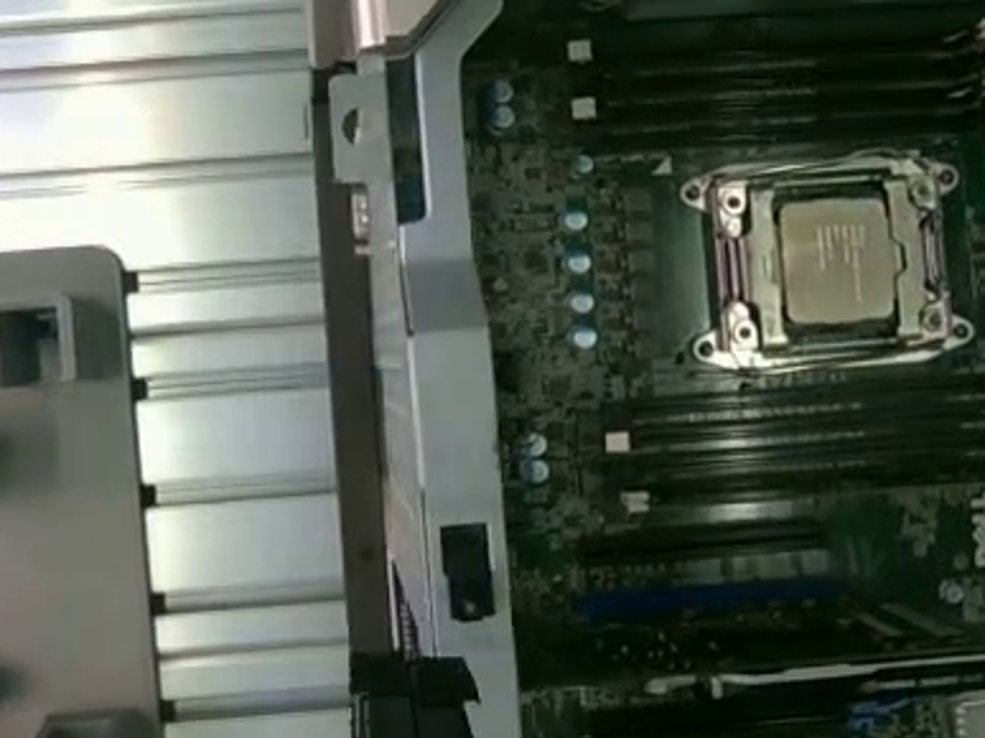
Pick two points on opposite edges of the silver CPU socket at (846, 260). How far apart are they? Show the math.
True size: about 8.3 cm
Endpoints: (715, 271), (943, 253)
Size in pixels = sqrt((943 - 715)^2 + (271 - 253)^2) = 229 px
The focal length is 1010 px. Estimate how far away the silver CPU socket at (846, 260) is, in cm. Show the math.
Distance = focal length * true size / size in pixels = 1010 * 8.3 / 229 = 36.6 cm
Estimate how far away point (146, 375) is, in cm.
37.3
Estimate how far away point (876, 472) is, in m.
0.36
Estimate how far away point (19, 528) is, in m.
0.36
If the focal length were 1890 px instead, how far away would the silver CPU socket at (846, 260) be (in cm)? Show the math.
Distance = focal length * true size / size in pixels = 1890 * 8.3 / 229 = 68.5 cm
